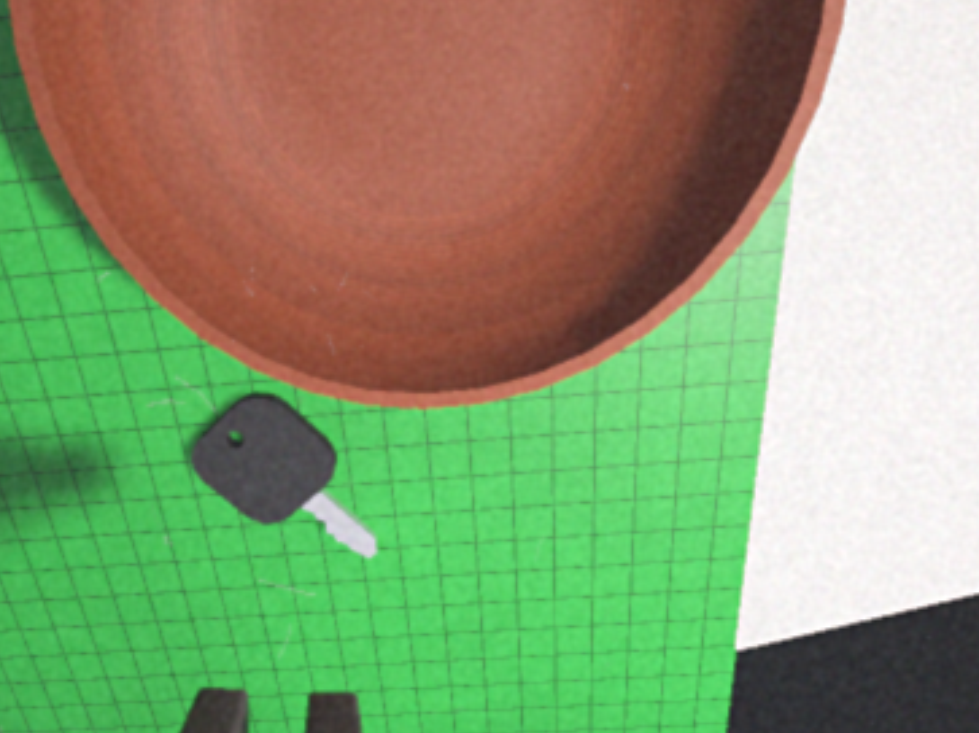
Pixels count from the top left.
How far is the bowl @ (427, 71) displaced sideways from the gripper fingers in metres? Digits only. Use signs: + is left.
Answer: -0.023
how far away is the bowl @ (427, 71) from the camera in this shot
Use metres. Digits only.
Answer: 0.149
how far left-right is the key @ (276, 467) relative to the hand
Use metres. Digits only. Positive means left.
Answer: 0.010
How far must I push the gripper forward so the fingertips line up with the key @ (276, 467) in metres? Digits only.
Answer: 0.082
